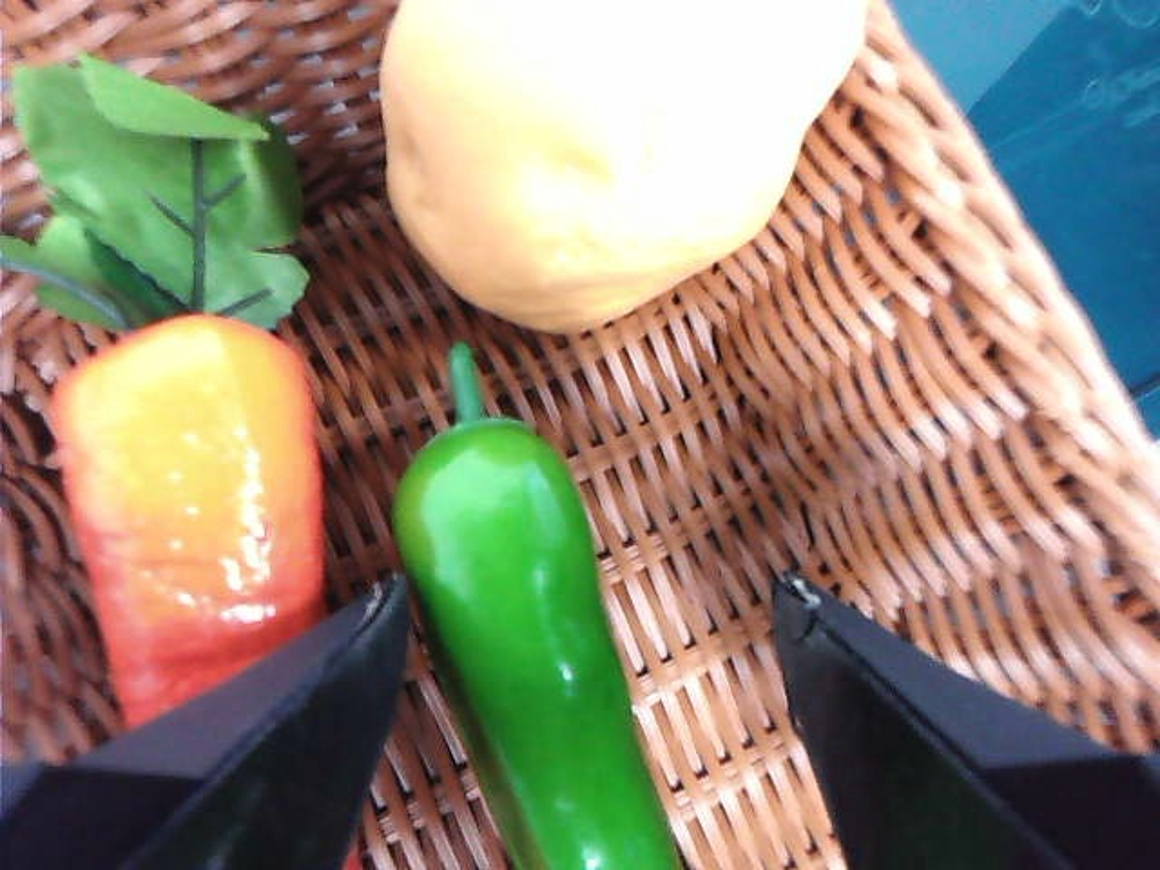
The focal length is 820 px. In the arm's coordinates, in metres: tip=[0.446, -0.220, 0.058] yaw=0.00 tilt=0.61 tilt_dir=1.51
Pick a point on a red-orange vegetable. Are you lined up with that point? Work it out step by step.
Red-orange vegetable: at (191, 499)
Where the gripper would land if it went straight down: (593, 602)
Error right in the picture: about -0.060 m
Error up in the picture: about 0.015 m
Picture right, in the arm's axes = (cos(yaw), sin(yaw)) = (cos(0.00), sin(0.00)) = (1.000, 0.000)
Picture up, in the arm's axes = (-sin(yaw), cos(yaw)) = (0.000, 1.000)
Move = error right * picture right + error up * picture up = -0.060 * (1.000, 0.000) + 0.015 * (0.000, 1.000) = (-0.060, 0.015) m
New position = tip + move = (0.446, -0.220) + (-0.060, 0.015) = (0.386, -0.205) m
Distance to move = sqrt((-0.060)^2 + 0.015^2) = 0.062 m
Lined up (within 0.02 m)? 0.062 >= 0.02, so no
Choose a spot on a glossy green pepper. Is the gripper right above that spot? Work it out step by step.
Glossy green pepper: at (528, 635)
Where the gripper would land if it went straight down: (593, 602)
Error right in the picture: about -0.011 m
Error up in the picture: about -0.005 m
Picture right, in the arm's axes = (cos(yaw), sin(yaw)) = (cos(0.00), sin(0.00)) = (1.000, 0.000)
Picture up, in the arm's axes = (-sin(yaw), cos(yaw)) = (0.000, 1.000)
Move = error right * picture right + error up * picture up = -0.011 * (1.000, 0.000) + (-0.005) * (0.000, 1.000) = (-0.011, -0.005) m
New position = tip + move = (0.446, -0.220) + (-0.011, -0.005) = (0.435, -0.225) m
Distance to move = sqrt((-0.011)^2 + (-0.005)^2) = 0.012 m
Lined up (within 0.02 m)? 0.012 < 0.02, so yes
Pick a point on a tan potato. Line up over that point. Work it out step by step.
Tan potato: at (608, 136)
Where the gripper would land if it went straight down: (593, 602)
Error right in the picture: about 0.001 m
Error up in the picture: about 0.059 m
Picture right, in the arm's axes = (cos(yaw), sin(yaw)) = (cos(0.00), sin(0.00)) = (1.000, 0.000)
Picture up, in the arm's axes = (-sin(yaw), cos(yaw)) = (0.000, 1.000)
Move = error right * picture right + error up * picture up = 0.001 * (1.000, 0.000) + 0.059 * (0.000, 1.000) = (0.001, 0.059) m
New position = tip + move = (0.446, -0.220) + (0.001, 0.059) = (0.447, -0.161) m
Distance to move = sqrt(0.001^2 + 0.059^2) = 0.059 m
Lined up already (within 0.02 m)? 0.059 >= 0.02, so no
